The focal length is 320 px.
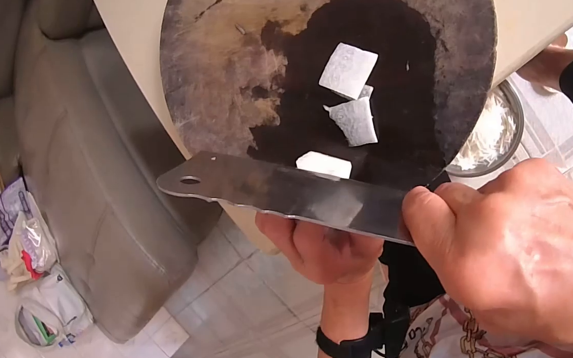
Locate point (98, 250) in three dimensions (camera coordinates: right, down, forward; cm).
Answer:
(-56.0, 19.3, 78.3)

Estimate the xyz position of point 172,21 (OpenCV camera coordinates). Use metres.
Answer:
(-0.126, -0.159, 0.284)

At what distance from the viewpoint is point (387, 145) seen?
8.61 inches

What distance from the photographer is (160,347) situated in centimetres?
154.2

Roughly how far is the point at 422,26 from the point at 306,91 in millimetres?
98

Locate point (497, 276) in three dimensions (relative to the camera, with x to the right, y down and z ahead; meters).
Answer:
(0.070, 0.034, 0.086)

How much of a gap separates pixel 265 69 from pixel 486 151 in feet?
1.701

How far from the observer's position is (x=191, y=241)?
787mm

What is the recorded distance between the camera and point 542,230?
8.5cm

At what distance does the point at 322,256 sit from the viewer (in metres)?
0.208

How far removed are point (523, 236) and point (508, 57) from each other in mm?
170

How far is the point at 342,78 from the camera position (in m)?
0.212

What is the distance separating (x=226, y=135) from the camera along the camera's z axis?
0.947 ft

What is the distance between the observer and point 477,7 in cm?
15.4

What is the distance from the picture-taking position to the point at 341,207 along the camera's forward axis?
0.788ft
